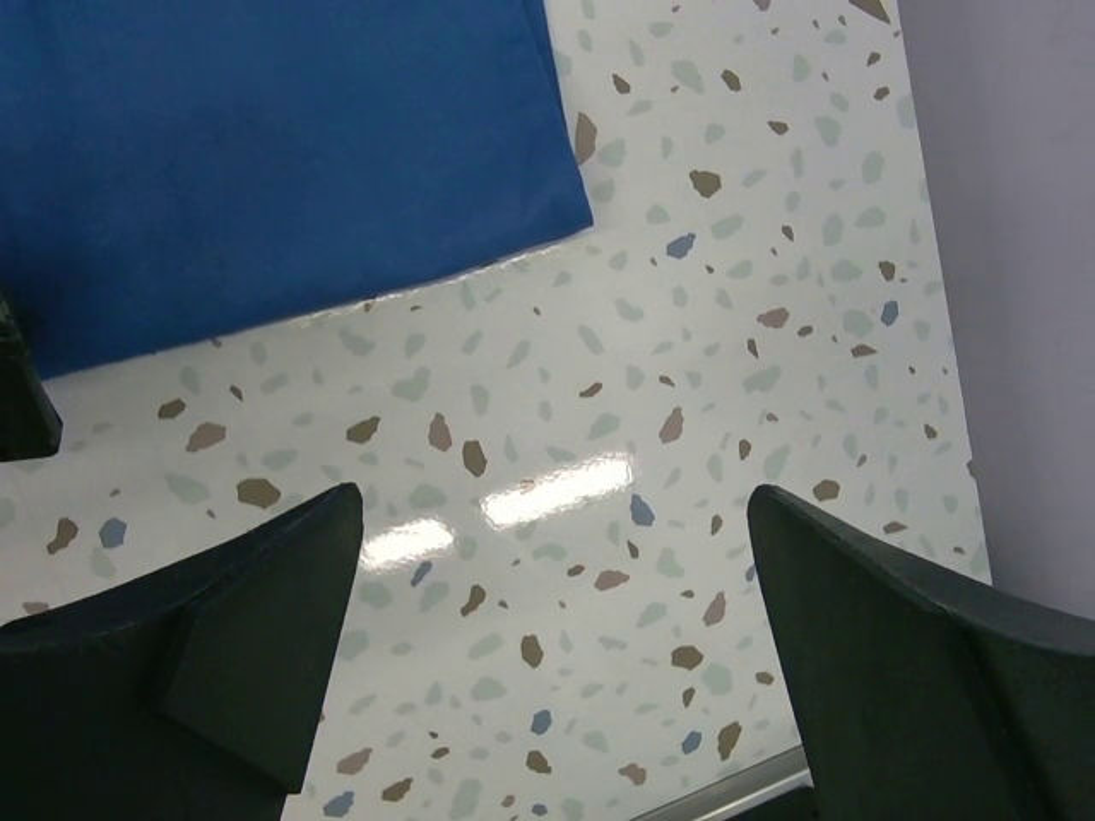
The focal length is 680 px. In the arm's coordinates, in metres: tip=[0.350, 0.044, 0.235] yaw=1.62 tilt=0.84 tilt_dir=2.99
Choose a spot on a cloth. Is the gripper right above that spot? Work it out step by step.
Cloth: at (223, 166)
Where the gripper would land: (471, 428)
Offset right in the image ~ -0.119 m
Offset up in the image ~ 0.128 m
Image right, in the arm's axes = (cos(yaw), sin(yaw)) = (cos(1.62), sin(1.62)) = (-0.049, 0.999)
Image up, in the arm's axes = (-sin(yaw), cos(yaw)) = (-0.999, -0.049)
Move = offset right * image right + offset up * image up = -0.119 * (-0.049, 0.999) + 0.128 * (-0.999, -0.049) = (-0.122, -0.125) m
Target = tip + move = (0.350, 0.044) + (-0.122, -0.125) = (0.228, -0.081) m
Distance to move = sqrt((-0.122)**2 + (-0.125)**2) = 0.175 m
Lined up (within 0.02 m)? 0.175 >= 0.02, so no
